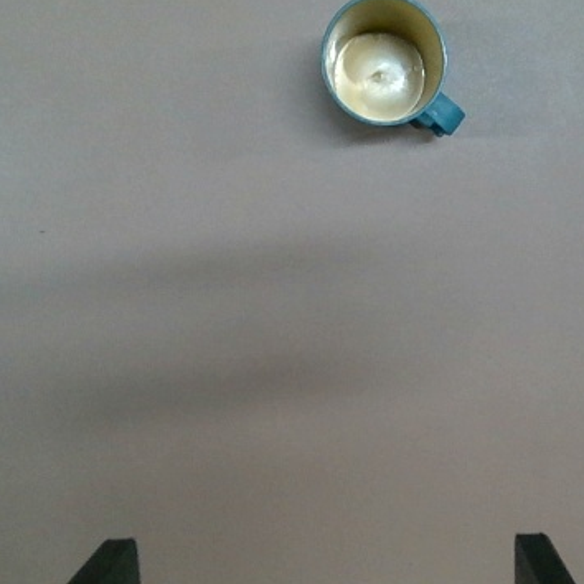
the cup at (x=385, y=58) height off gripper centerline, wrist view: Up: 21.8 cm.
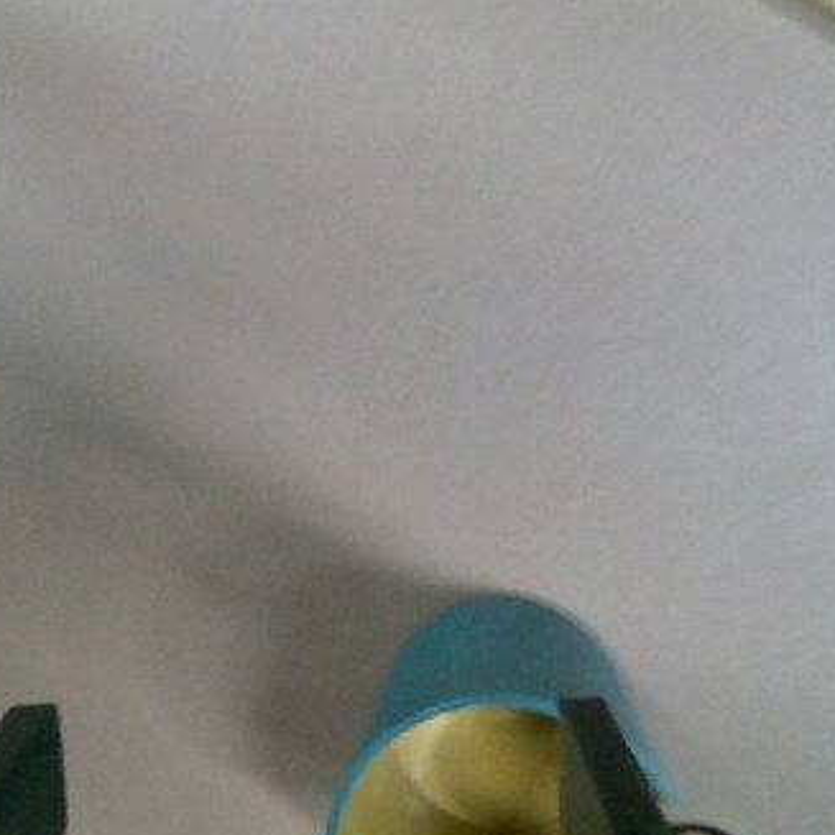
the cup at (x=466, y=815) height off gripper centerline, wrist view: Down: 8.9 cm.
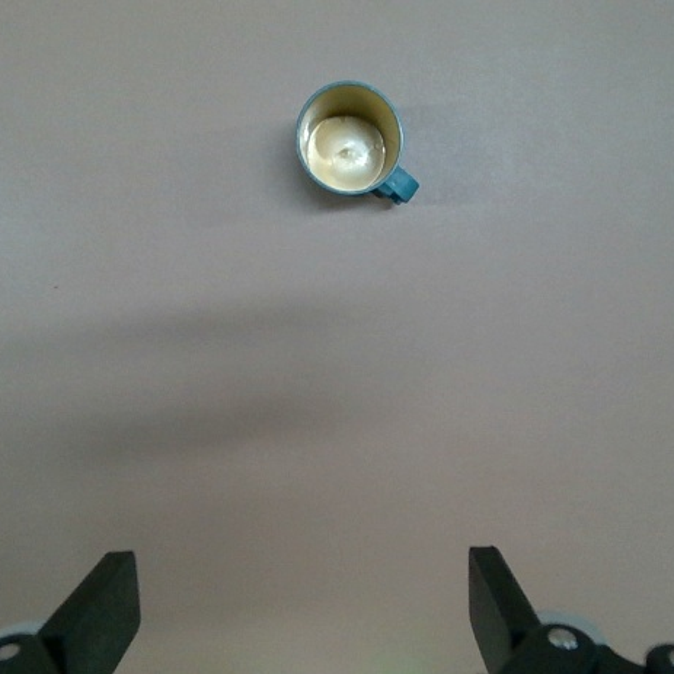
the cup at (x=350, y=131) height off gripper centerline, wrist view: Up: 21.8 cm.
